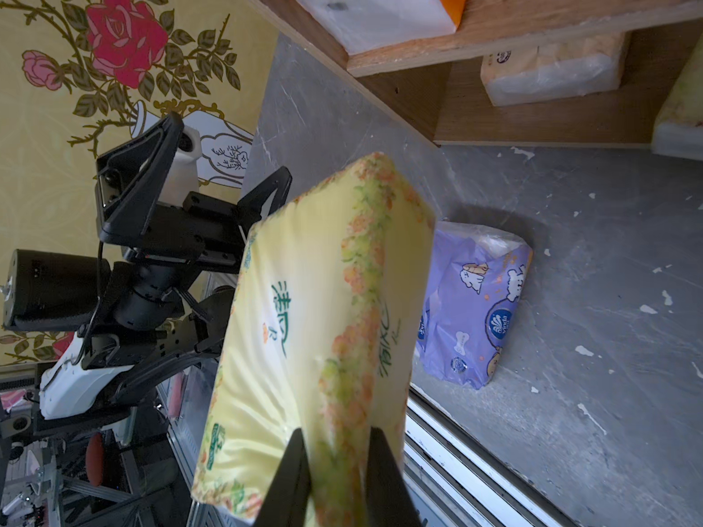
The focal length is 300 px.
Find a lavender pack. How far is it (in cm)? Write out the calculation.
Pixel: (474, 303)
Endpoints: (443, 379), (488, 227)
Size in the image = √((488 - 443)² + (379 - 227)²) = 159 px
Real size ≈ 14.4 cm
Distance from the camera = focal length · real size / size in the image = 300 · 14.4 / 159 = 27.2 cm
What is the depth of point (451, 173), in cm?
35.6
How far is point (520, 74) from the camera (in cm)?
25.1
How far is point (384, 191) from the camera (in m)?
0.107
